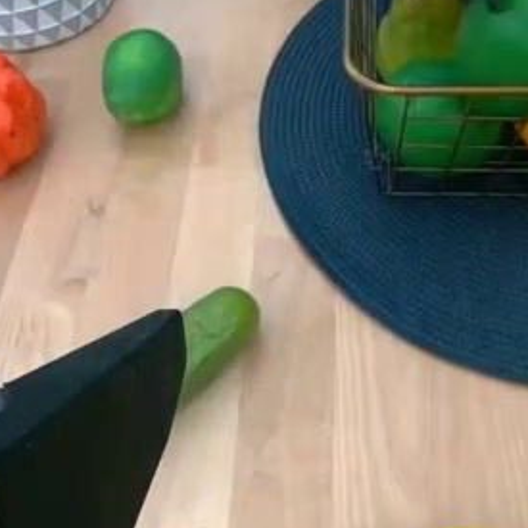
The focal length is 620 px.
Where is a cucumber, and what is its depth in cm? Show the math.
Position in the image: (223, 315)
Edges: (182, 315), (227, 362)
Size in the image = √((227 - 182)² + (362 - 315)²) = 65 px
Actual size ≈ 3.2 cm
Depth = focal length × actual size / size in the image = 620 × 3.2 / 65 = 30.5 cm
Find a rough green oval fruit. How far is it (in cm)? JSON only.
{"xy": [442, 133], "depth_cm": 31.2}
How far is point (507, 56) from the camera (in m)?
0.27
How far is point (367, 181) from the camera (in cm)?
38.4
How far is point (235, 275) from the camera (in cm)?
35.3
